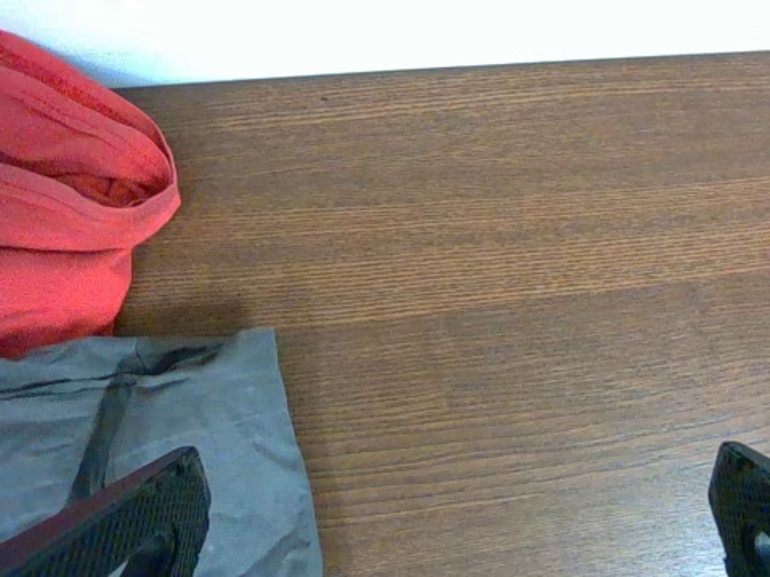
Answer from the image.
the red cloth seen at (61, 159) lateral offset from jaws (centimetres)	left by 19.8
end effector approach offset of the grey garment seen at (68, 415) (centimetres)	11.4
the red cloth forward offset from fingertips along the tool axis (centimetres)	18.6
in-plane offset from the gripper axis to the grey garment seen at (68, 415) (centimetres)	left by 17.9, down by 8.2
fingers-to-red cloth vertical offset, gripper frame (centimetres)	up by 1.8
